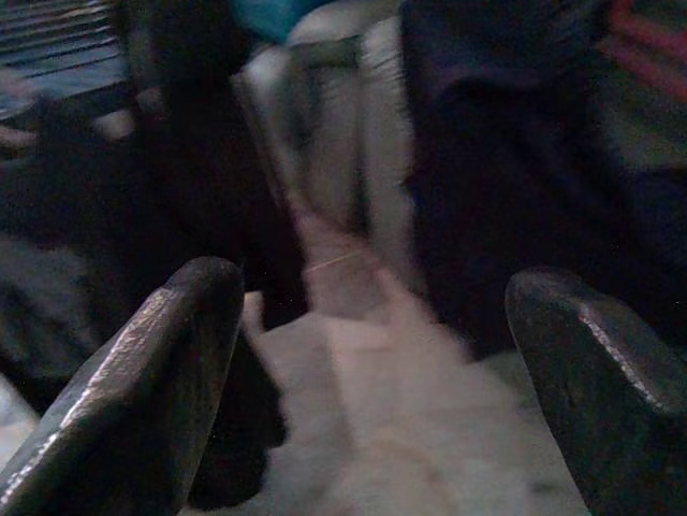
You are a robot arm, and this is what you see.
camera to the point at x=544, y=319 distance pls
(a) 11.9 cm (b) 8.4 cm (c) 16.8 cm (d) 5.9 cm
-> b
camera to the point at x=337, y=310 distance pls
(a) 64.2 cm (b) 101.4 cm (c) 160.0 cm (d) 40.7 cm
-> b
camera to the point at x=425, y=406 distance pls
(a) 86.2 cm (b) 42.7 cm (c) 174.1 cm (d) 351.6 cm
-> a
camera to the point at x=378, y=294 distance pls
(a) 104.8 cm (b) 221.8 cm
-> a
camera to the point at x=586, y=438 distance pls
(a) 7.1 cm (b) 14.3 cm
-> a
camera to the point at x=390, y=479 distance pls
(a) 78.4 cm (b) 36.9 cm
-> a
